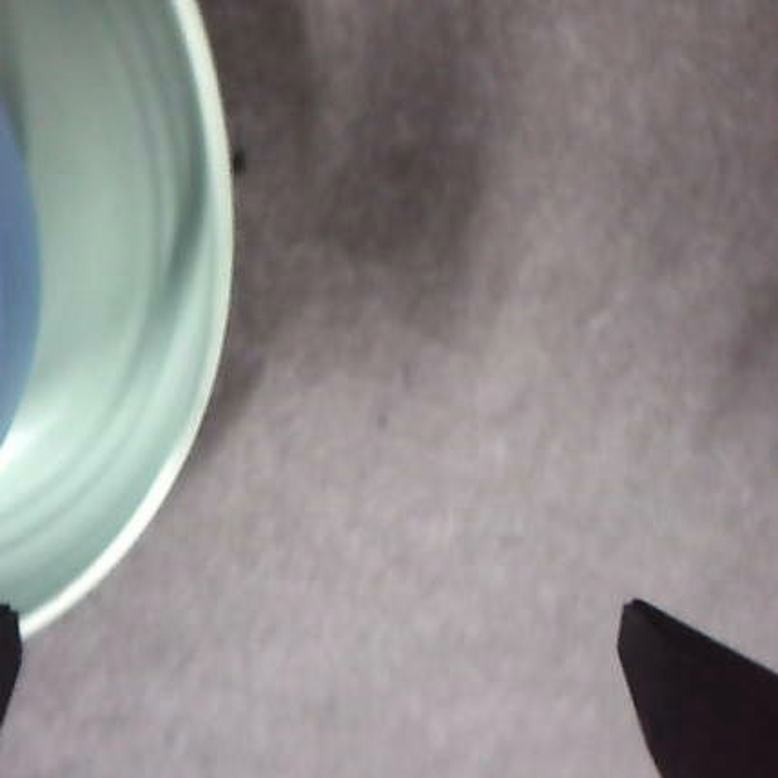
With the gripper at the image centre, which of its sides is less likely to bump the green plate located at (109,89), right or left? right
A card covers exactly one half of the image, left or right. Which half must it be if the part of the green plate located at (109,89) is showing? right
